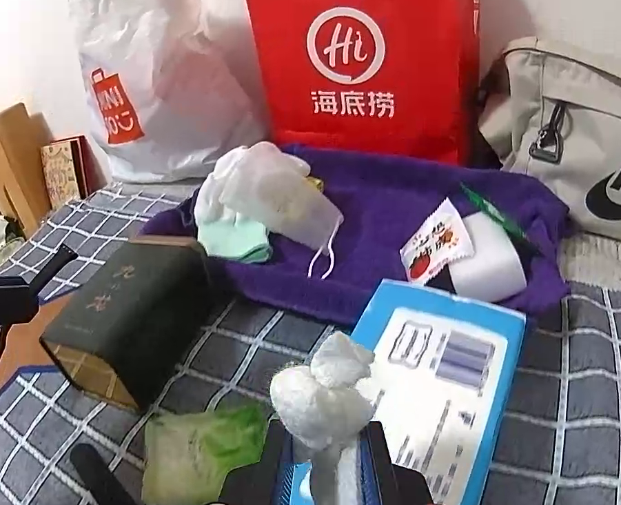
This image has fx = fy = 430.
Between the knotted white cloth at <324, 401> and the point at <620, 321>, which is further from where the shot was taken? Use a full sentence.
Answer:
Measured from the camera, the farther of the point at <620, 321> and the knotted white cloth at <324, 401> is the point at <620, 321>.
Between the point at <524, 47> and the point at <504, 84>, which is further from where the shot was taken? Use a full sentence.
Answer:
Measured from the camera, the farther of the point at <504, 84> and the point at <524, 47> is the point at <504, 84>.
Between the point at <285, 437> and the blue box at <445, 367>, which is further from where the shot was taken? Use a full sentence.
Answer:
Measured from the camera, the farther of the blue box at <445, 367> and the point at <285, 437> is the blue box at <445, 367>.
Between the point at <436, 439> and the point at <465, 78>, which is further from where the shot was taken? Use a full sentence.
Answer:
Measured from the camera, the farther of the point at <465, 78> and the point at <436, 439> is the point at <465, 78>.
How far does the knotted white cloth at <324, 401> sit from the blue box at <445, 367> (inches)? Use a full sentence.
Answer:
The 3D distance between the blue box at <445, 367> and the knotted white cloth at <324, 401> comes to 4.1 inches.
Determine the distance from the point at <436, 439> to the point at <285, 437>. I need it in inches. Use a full sentence.
Answer:
The Euclidean distance from the point at <436, 439> to the point at <285, 437> measures 3.4 inches.
How far is the point at <132, 381> from where the picture was taken (inches)? Use a full sentence.
Answer:
The camera depth at the point at <132, 381> is 9.6 inches.
Between the point at <132, 381> and the point at <465, 78>, how far is it (inches)? Use a full sentence.
Answer:
The point at <465, 78> and the point at <132, 381> are 15.9 inches apart.
